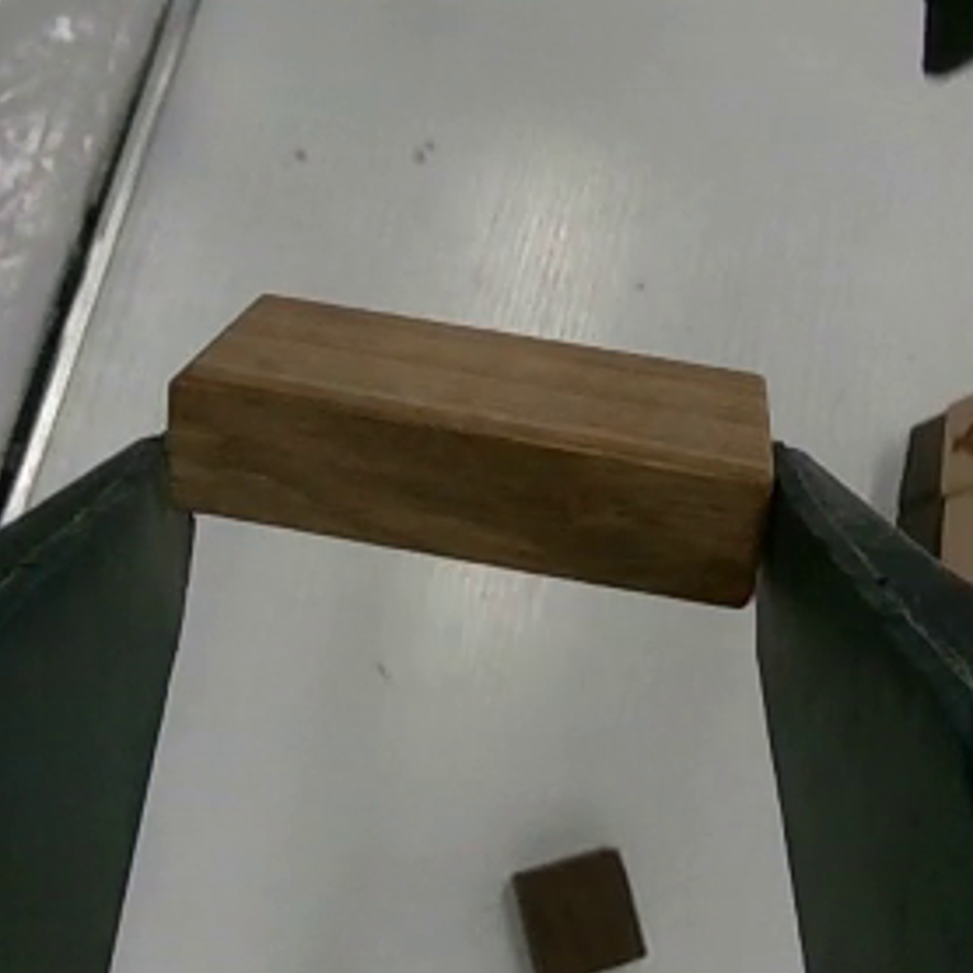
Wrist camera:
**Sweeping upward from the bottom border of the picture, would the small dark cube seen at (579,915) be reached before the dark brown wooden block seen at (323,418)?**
yes

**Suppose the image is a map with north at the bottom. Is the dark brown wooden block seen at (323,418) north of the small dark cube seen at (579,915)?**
no

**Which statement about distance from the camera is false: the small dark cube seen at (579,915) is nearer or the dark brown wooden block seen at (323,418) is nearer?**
the small dark cube is nearer

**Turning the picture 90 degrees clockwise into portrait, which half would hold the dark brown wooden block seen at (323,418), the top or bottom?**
top

